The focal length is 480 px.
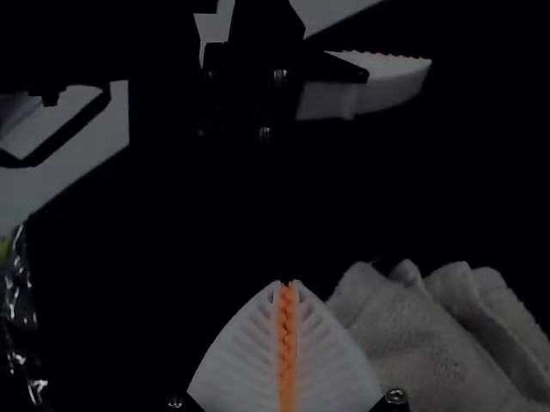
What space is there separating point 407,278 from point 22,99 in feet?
2.129

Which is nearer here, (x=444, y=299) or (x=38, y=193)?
(x=444, y=299)

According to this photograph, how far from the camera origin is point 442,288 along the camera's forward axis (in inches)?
7.09

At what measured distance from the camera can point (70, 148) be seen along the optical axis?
447mm

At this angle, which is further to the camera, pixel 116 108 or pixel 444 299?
pixel 116 108

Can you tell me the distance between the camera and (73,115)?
48.9 centimetres

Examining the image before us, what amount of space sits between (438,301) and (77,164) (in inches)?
14.48

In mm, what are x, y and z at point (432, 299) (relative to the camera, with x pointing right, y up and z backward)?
(60, -33, -178)

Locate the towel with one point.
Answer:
(421, 336)

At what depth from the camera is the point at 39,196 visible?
1.394ft

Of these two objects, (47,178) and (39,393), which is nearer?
(39,393)

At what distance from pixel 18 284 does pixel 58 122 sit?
25.5 centimetres

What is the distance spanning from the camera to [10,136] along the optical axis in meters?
0.549

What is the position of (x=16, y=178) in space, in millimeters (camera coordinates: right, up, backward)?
(-310, 45, -472)

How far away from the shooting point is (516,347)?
6.35 inches

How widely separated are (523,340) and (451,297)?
0.133ft

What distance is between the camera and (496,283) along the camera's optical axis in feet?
0.633

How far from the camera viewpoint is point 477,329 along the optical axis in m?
0.169
